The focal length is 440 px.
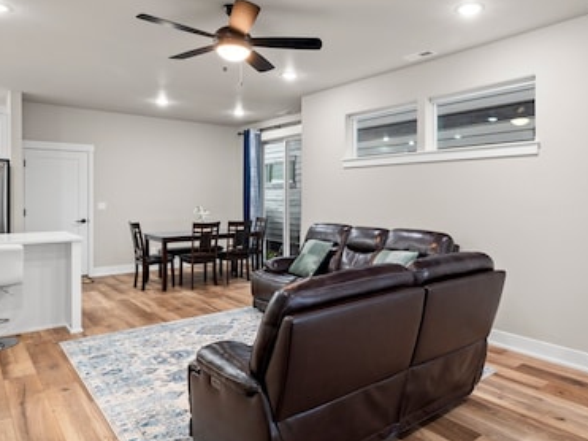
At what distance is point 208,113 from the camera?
26.5ft

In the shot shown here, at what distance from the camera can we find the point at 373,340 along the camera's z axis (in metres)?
2.04

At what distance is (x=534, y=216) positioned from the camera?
139 inches

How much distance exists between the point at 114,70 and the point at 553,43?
187 inches

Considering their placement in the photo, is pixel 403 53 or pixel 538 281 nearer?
pixel 538 281

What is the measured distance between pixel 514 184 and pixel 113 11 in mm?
3651

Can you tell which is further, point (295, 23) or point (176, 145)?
point (176, 145)

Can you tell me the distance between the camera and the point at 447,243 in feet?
13.4

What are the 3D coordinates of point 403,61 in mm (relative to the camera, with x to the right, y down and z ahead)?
(1205, -1738, 4580)

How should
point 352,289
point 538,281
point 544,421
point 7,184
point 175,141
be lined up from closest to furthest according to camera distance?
point 352,289 → point 544,421 → point 538,281 → point 7,184 → point 175,141

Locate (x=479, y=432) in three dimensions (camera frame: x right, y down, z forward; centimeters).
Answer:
(110, 125, 249)

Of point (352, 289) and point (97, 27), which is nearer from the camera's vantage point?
point (352, 289)

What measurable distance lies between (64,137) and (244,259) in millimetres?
3527

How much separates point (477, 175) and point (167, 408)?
318 centimetres

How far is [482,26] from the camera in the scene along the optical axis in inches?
137

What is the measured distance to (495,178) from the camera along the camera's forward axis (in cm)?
385

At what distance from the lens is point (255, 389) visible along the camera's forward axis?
190 centimetres

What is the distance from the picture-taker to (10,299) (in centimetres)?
494

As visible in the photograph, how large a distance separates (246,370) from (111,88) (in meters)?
5.49

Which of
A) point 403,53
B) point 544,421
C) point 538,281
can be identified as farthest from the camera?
point 403,53

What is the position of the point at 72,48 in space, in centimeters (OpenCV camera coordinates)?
(-213, -172, 474)

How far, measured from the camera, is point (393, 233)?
4.59 metres

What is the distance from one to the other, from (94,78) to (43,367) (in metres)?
3.56
